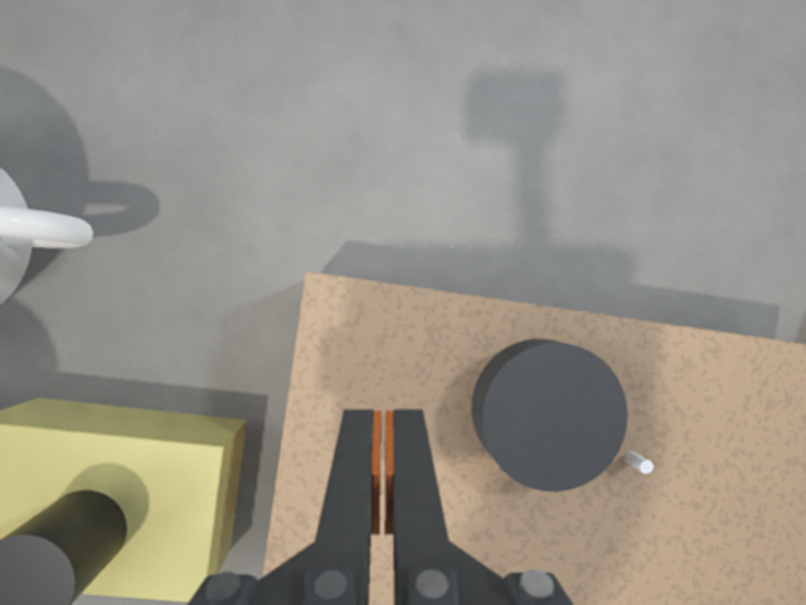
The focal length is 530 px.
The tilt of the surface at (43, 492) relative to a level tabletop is 0 deg.
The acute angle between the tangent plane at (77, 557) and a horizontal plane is 90 deg.
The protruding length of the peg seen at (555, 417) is 1.8 centimeters.
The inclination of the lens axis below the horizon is 85 deg.
